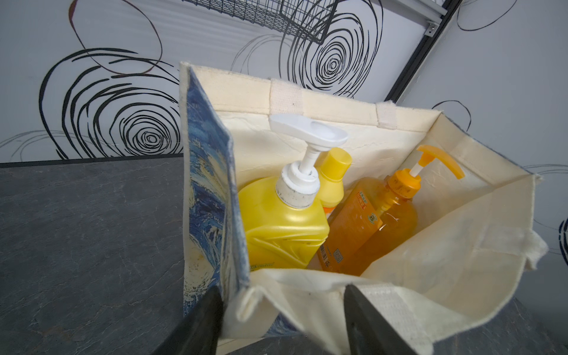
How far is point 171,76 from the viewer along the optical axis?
1.352ft

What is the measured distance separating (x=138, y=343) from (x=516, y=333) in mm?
699

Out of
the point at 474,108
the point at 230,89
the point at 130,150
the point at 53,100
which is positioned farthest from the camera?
the point at 474,108

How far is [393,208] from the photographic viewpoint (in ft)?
0.896

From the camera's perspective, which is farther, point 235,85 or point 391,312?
point 235,85

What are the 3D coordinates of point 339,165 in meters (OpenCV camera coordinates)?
(0.061, -0.015, 0.212)

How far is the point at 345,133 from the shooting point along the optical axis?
14.3 cm

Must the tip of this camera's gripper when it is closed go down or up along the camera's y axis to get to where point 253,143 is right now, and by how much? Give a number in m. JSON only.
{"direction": "up", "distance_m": 0.085}

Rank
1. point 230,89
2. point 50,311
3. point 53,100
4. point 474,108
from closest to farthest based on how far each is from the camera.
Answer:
point 230,89
point 50,311
point 53,100
point 474,108

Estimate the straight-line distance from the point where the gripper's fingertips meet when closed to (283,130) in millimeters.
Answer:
89

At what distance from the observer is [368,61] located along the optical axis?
23.44 inches

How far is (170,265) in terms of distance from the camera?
314 millimetres

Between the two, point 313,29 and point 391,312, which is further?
point 313,29

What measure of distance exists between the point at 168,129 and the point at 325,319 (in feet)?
1.688

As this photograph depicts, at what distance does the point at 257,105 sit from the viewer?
0.616 feet

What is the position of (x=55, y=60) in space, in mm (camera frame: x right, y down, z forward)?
(-374, -185, 327)

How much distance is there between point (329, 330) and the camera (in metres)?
0.081

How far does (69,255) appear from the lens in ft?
0.936

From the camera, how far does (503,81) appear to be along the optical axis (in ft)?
1.659

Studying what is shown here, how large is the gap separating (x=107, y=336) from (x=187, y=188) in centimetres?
23.6

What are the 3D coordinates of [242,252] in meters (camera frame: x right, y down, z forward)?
(-0.014, 0.025, 0.073)

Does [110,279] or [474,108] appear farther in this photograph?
[474,108]

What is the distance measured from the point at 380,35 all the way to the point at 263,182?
1.970 feet

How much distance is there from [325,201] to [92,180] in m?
0.432

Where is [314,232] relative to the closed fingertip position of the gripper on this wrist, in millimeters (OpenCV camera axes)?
(28, -8, 76)

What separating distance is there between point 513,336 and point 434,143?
45.1 cm

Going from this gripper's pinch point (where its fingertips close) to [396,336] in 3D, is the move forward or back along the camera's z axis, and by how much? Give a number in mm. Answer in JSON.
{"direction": "back", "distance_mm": 32}
